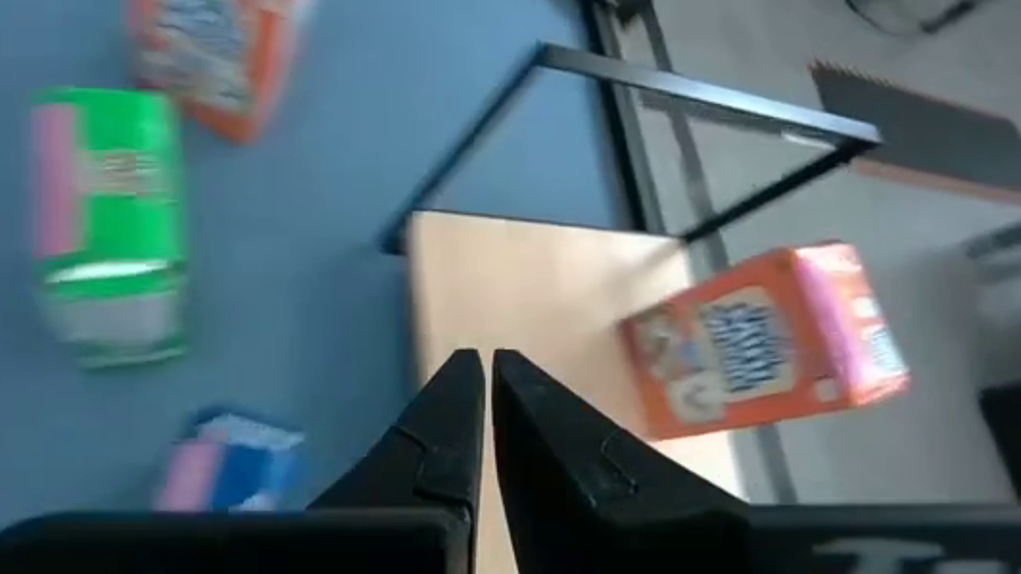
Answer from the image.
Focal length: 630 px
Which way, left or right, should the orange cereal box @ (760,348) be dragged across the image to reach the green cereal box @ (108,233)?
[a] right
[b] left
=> b
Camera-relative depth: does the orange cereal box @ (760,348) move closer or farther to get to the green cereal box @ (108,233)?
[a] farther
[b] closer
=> b
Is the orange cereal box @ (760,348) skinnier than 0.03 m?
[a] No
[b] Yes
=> a
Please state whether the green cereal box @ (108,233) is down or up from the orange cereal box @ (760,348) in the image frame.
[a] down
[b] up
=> b
